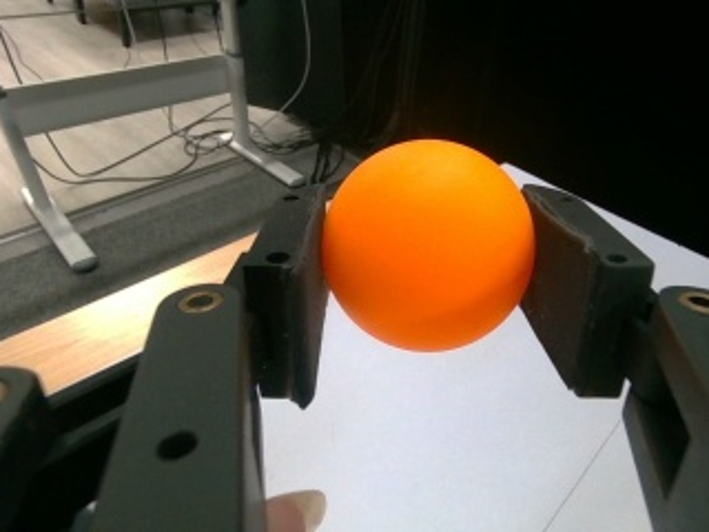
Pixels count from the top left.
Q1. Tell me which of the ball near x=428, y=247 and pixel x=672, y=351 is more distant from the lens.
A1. ball near x=428, y=247

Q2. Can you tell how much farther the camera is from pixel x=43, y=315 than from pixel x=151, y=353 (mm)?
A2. 1296

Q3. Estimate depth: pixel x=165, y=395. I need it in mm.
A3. 59

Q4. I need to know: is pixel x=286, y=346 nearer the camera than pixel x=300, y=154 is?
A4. Yes.

